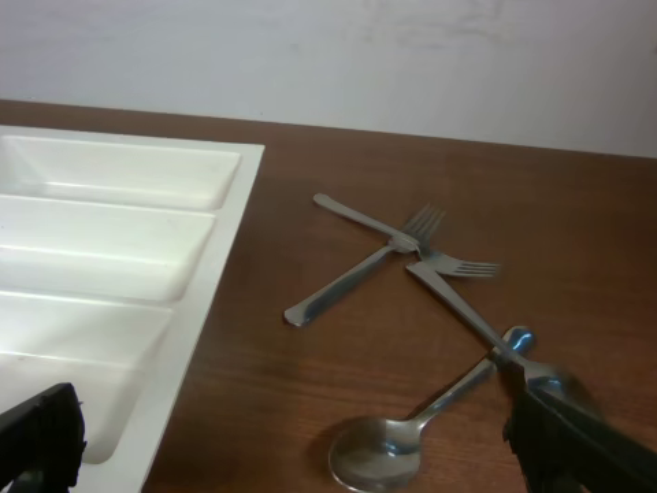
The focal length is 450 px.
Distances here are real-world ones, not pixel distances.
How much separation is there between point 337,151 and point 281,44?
156mm

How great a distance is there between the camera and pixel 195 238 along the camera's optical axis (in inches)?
13.54

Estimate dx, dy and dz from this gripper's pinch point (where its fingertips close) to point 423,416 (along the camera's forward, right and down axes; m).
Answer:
(0.175, 0.064, 0.067)

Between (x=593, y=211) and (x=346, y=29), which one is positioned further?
(x=346, y=29)

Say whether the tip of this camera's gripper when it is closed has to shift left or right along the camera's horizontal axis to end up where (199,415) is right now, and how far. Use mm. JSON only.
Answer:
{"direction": "left", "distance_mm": 69}

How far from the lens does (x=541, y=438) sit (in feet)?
0.284

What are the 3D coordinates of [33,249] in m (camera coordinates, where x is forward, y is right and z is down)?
(0.355, -0.249, 0.003)

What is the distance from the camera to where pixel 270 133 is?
1.880 feet

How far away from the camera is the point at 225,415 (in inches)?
10.15

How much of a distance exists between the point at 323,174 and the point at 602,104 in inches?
14.57

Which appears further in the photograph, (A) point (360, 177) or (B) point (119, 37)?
(B) point (119, 37)

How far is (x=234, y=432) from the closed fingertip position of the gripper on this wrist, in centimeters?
17.7

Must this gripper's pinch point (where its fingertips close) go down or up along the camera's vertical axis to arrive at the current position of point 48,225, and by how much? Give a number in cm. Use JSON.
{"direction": "up", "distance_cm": 5.2}

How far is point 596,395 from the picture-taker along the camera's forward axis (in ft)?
0.975

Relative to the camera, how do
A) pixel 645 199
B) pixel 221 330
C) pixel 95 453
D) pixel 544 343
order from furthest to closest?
pixel 645 199
pixel 544 343
pixel 221 330
pixel 95 453

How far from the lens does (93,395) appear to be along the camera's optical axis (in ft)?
0.843

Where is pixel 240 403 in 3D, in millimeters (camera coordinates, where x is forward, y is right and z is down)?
(265, -54, 95)

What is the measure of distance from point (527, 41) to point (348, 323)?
428 millimetres

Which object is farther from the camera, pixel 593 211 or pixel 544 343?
pixel 593 211

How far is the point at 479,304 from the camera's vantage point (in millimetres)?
354

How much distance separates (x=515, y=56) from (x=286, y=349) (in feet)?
1.520

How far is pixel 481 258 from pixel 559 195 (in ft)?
0.558

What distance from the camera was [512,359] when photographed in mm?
308

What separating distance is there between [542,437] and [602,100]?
2.015 ft

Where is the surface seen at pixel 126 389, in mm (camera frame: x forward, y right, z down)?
(263, -124, 88)

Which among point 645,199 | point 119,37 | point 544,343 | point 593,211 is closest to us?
point 544,343

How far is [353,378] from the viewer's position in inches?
11.32
